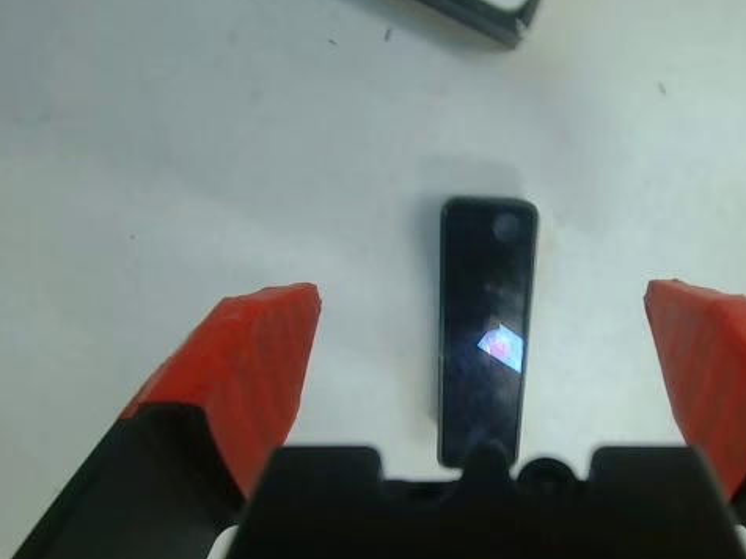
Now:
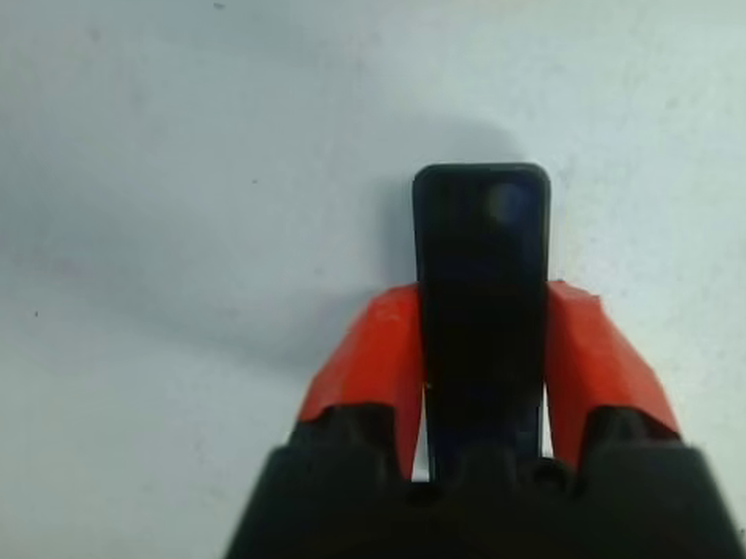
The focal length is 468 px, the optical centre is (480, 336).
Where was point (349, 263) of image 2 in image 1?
[386, 249]
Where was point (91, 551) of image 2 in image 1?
hidden
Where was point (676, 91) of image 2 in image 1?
[650, 175]
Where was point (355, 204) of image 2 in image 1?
[400, 207]
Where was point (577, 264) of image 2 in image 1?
[555, 284]
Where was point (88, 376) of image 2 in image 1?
[159, 295]
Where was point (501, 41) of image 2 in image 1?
[533, 113]
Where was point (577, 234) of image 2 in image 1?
[559, 262]
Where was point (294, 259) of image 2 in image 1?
[345, 238]
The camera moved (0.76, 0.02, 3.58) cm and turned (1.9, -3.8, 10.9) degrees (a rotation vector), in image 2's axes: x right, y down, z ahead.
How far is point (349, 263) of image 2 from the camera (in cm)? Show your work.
Match in image 1: (386, 249)
Lens distortion: small
With the camera's turn undone = (386, 249) rotated by (-1.9, 3.8, -10.9) degrees = (405, 282)
Disparity in x = 405 − 349 = 56 px
Pixels from centre = 405 − 480 = -75 px
Depth = (focal length × move right − pixels from centre × move ahead) ÷ disparity = (468 × 0.76 − (-75) × 3.58) ÷ 56 = (355.68 − (-268.5)) ÷ 56 = 624.18 ÷ 56 = 11.1 cm
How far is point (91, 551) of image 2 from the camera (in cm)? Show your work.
Match in image 1: hidden, so can't triangulate
Depth by eye ≈ 13.2 cm
